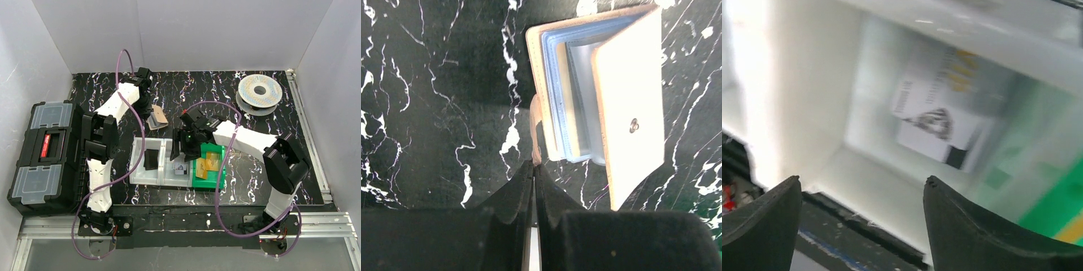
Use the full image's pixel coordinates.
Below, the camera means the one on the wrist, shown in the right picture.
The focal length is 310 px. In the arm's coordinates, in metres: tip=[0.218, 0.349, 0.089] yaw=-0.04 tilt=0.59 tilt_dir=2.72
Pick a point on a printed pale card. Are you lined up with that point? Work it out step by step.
Printed pale card: pixel (934, 113)
Going straight down, the gripper lands at: (921, 112)
Gap right in the picture ≈ 0.008 m
Gap up in the picture ≈ 0.001 m
Picture right, in the arm's axes = (cos(yaw), sin(yaw)) = (cos(-0.04), sin(-0.04)) = (0.999, -0.040)
Picture up, in the arm's axes = (-sin(yaw), cos(yaw)) = (0.040, 0.999)
Move = gap right * picture right + gap up * picture up = 0.008 * (0.999, -0.040) + 0.001 * (0.040, 0.999) = (0.008, 0.001) m
New position = tip + move = (0.218, 0.349) + (0.008, 0.001) = (0.226, 0.350) m
Length of the move = sqrt(0.008^2 + 0.001^2) = 0.008 m
Lined up (within 0.02 m)? 0.008 < 0.02, so yes
